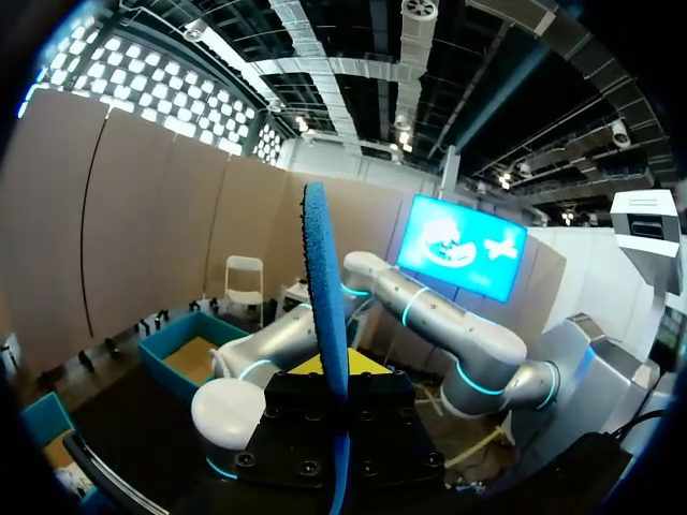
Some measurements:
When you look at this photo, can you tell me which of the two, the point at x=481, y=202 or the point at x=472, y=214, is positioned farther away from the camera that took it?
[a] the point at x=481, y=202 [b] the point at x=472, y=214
[a] the point at x=481, y=202
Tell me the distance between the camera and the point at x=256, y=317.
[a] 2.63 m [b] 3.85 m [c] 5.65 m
[a] 2.63 m
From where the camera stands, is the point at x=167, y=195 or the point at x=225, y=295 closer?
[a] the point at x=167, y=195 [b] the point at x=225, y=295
[a] the point at x=167, y=195
